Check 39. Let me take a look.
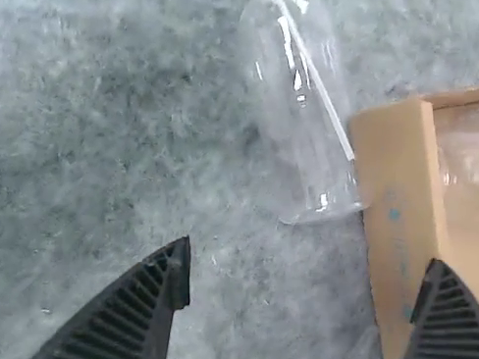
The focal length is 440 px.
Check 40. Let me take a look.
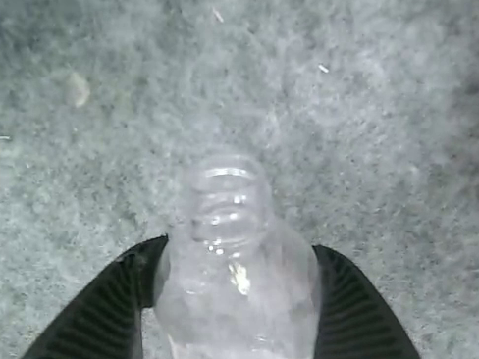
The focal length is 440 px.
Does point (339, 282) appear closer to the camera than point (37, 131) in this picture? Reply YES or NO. YES.
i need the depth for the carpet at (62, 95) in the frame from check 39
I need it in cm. 18.8 centimeters.
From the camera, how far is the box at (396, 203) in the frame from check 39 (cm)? 19.2 centimeters.
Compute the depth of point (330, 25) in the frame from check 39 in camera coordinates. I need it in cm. 22.5 centimeters.
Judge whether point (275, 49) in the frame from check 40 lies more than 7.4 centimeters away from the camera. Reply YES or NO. YES.
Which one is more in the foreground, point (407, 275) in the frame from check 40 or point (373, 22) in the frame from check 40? Point (373, 22) in the frame from check 40.
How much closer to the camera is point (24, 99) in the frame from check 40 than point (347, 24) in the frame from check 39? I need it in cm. 9.7 centimeters.
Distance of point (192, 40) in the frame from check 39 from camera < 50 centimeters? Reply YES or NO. YES.
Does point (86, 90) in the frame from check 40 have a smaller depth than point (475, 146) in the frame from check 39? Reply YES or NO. YES.
